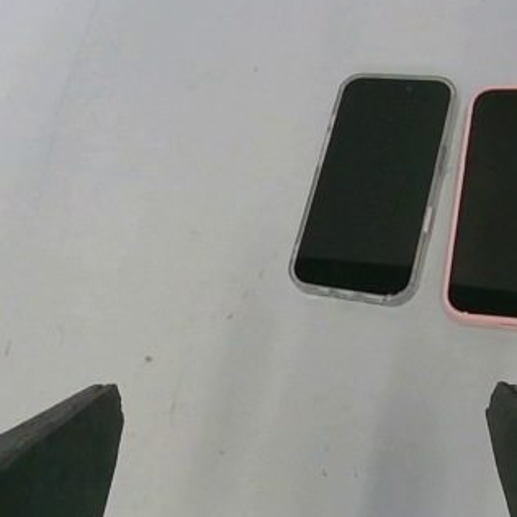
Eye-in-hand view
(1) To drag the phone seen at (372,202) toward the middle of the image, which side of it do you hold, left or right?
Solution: left
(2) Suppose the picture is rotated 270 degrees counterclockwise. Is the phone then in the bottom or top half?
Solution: bottom
